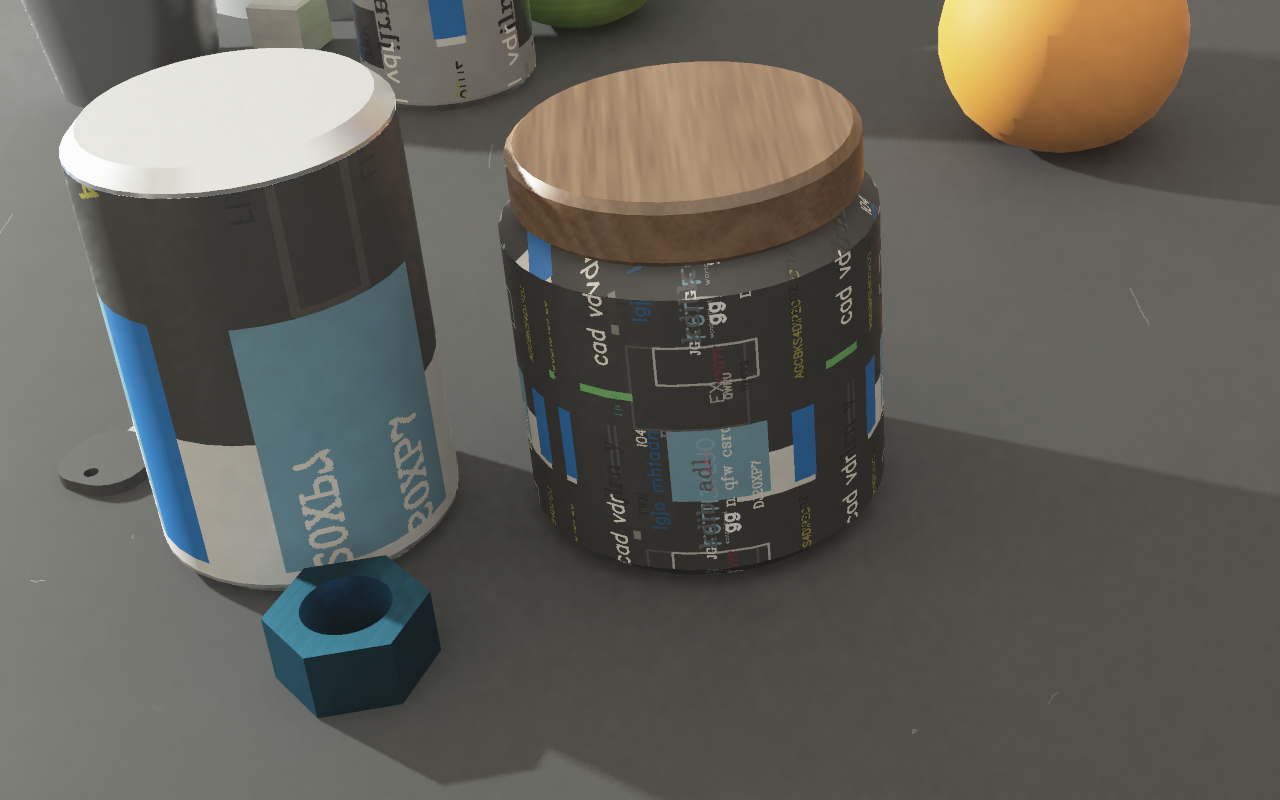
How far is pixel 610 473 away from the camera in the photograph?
405mm

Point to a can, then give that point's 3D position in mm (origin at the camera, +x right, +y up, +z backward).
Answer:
[267, 309], at (-79, 19, -385)

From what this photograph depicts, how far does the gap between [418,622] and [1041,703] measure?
13.3cm

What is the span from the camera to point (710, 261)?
1.231 ft

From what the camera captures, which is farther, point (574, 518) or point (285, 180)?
point (574, 518)

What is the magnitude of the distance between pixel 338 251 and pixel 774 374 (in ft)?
0.32

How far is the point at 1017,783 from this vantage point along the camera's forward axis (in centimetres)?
35.5

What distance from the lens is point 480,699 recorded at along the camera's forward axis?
39.0 centimetres

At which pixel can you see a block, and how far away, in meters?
(289, 24), 0.718 meters

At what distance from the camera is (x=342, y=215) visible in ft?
1.26

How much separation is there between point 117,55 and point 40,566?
0.30 meters

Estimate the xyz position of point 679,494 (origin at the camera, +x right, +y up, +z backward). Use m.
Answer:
(0.009, -0.021, -0.401)

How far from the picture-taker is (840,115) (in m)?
0.40

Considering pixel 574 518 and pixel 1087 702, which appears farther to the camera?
pixel 574 518

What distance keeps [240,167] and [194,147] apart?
0.049ft

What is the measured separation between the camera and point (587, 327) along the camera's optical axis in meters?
0.39

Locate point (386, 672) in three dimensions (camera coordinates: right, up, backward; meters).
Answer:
(-0.054, -0.058, -0.385)

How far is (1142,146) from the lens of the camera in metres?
0.59

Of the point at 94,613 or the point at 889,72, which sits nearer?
the point at 94,613
